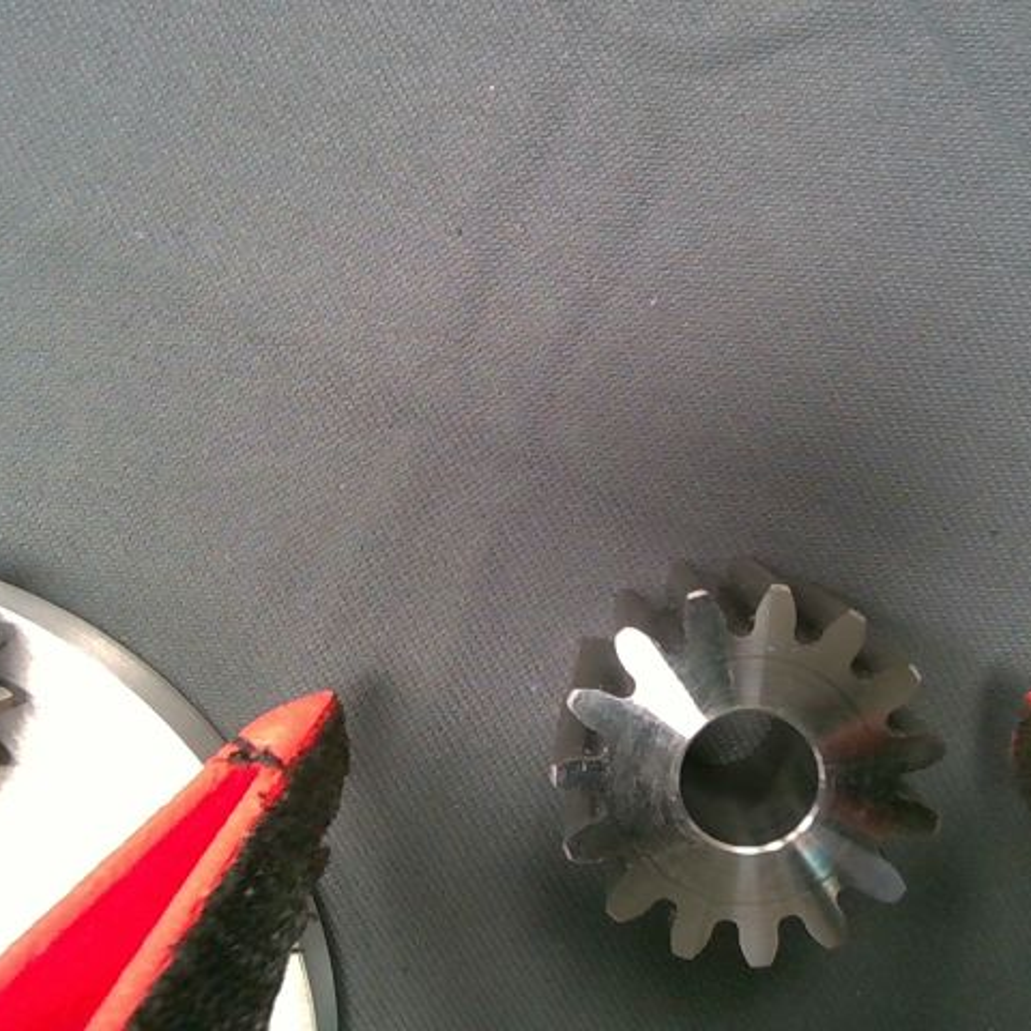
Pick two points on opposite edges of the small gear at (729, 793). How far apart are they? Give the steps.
Real size: about 3.7 cm
Endpoints: (674, 905), (829, 595)
Size in pixels = sqrt((829 - 674)^2 + (905 - 595)^2) = 347 px
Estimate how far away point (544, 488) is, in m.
0.110
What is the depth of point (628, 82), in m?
0.104
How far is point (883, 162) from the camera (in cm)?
10.5
